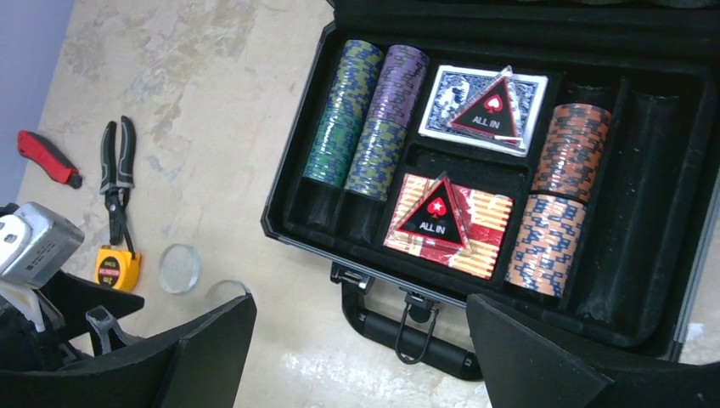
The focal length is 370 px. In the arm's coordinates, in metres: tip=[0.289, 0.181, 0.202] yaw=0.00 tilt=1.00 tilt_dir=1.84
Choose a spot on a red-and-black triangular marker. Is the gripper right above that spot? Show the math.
Red-and-black triangular marker: pixel (430, 223)
Going straight down, the gripper lands at: (433, 293)
Offset right in the image ≈ -0.003 m
Offset up in the image ≈ 0.056 m
Image right, in the arm's axes = (cos(yaw), sin(yaw)) = (cos(0.00), sin(0.00)) = (1.000, 0.000)
Image up, in the arm's axes = (-sin(yaw), cos(yaw)) = (0.000, 1.000)
Move = offset right * image right + offset up * image up = -0.003 * (1.000, 0.000) + 0.056 * (0.000, 1.000) = (-0.003, 0.056) m
New position = tip + move = (0.289, 0.181) + (-0.003, 0.056) = (0.286, 0.237) m
Length of the move = sqrt((-0.003)^2 + 0.056^2) = 0.056 m
Lined up (within 0.02 m)? 0.056 >= 0.02, so no
